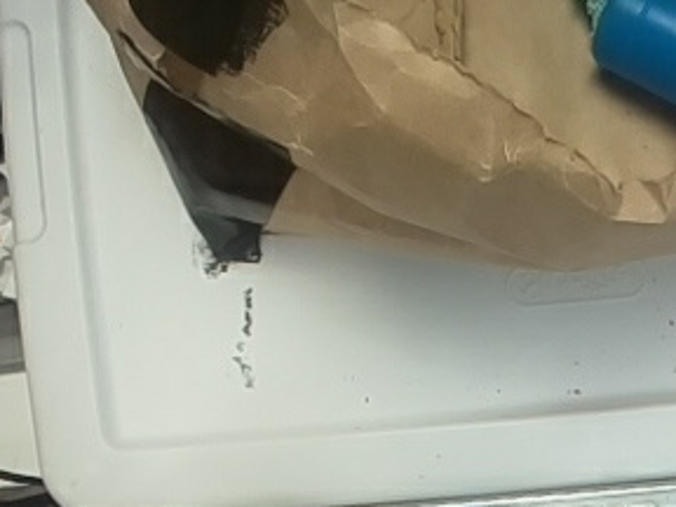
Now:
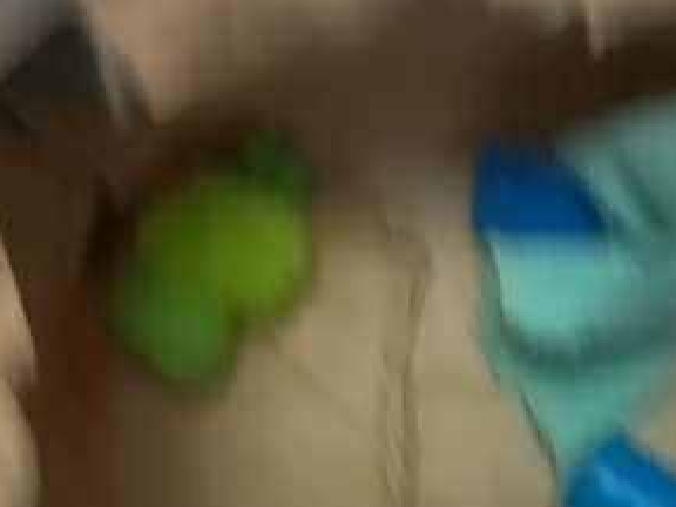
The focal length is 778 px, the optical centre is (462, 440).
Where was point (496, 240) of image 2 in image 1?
out of view
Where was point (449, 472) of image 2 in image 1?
[486, 29]
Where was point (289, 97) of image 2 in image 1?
out of view
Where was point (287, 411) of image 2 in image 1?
out of view
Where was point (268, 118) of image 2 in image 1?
out of view
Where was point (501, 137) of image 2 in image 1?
out of view
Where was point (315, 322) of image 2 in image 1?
out of view
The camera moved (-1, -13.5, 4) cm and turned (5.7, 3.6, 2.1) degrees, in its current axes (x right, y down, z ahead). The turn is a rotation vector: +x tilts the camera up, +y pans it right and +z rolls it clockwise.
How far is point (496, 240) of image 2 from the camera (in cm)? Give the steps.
Same point in image 1: out of view, so can't triangulate
Depth by eye ≈ 22.9 cm
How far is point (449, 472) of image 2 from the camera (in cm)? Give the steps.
Same point in image 1: (486, 29)
Lens distortion: too large to triangulate
Depth by eye ≈ 25.9 cm
